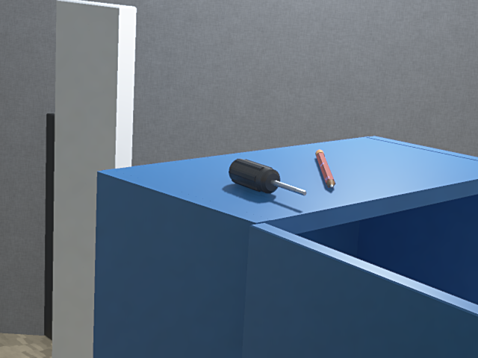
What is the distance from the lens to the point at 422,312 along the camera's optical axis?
0.561m

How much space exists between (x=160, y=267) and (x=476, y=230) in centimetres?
38.1

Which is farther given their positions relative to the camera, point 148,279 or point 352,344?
point 148,279

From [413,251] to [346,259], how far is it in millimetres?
460

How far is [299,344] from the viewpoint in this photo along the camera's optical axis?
65.4 cm

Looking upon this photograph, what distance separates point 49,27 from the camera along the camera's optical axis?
140.07 inches

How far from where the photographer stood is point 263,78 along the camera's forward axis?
3.580 m

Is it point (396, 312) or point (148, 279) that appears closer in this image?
point (396, 312)

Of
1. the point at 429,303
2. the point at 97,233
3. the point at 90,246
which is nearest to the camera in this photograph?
the point at 429,303

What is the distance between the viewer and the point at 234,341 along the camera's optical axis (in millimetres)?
724

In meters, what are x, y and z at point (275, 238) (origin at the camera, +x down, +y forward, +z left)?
(0.042, 0.665, -0.026)

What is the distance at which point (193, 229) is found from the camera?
29.33 inches

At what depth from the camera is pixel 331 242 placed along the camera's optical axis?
1081 mm

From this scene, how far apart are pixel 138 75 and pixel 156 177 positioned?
110.59 inches

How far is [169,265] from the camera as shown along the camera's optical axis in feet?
2.532

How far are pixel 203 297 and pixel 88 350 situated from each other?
7.221 ft

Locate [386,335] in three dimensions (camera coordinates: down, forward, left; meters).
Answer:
(0.097, 0.586, -0.092)
